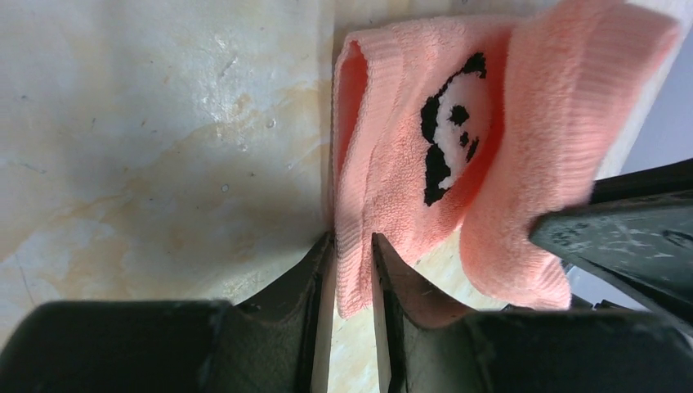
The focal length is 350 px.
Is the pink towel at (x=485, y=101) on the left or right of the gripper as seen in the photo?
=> right
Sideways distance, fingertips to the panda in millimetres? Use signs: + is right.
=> 45
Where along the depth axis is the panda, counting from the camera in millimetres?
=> 155
